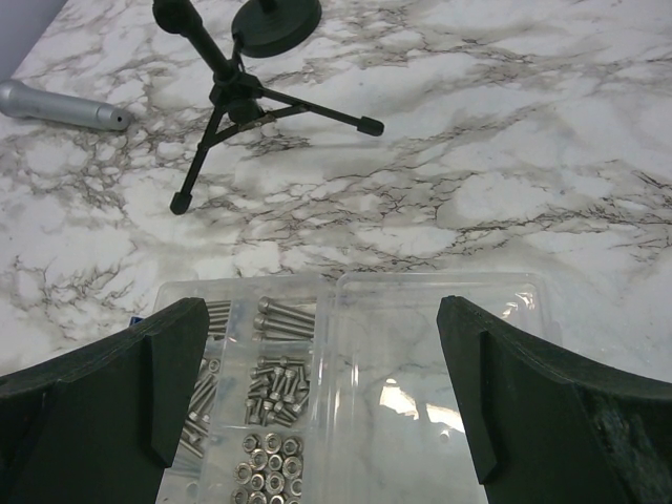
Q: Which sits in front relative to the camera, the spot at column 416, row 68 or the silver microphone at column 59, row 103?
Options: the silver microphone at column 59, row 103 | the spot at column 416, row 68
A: the spot at column 416, row 68
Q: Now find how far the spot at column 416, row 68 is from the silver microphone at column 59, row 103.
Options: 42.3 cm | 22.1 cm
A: 42.3 cm
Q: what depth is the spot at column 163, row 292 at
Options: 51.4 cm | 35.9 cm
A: 35.9 cm
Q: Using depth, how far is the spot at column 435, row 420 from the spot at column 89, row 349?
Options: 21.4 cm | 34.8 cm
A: 21.4 cm
